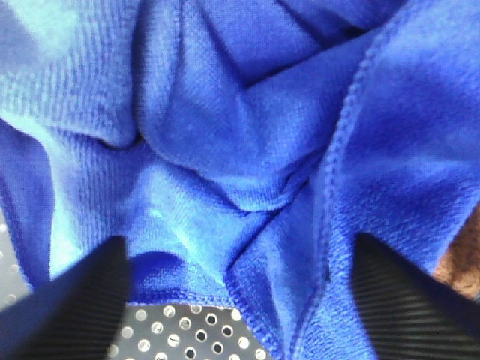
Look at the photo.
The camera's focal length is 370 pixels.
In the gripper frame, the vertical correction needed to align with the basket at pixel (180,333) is 7 centimetres down.
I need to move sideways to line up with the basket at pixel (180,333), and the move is 3 centimetres to the left.
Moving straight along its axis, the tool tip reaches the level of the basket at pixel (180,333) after 4 centimetres.
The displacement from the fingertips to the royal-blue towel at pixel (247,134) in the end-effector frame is 0 centimetres to the right, 4 centimetres up and 0 centimetres forward.
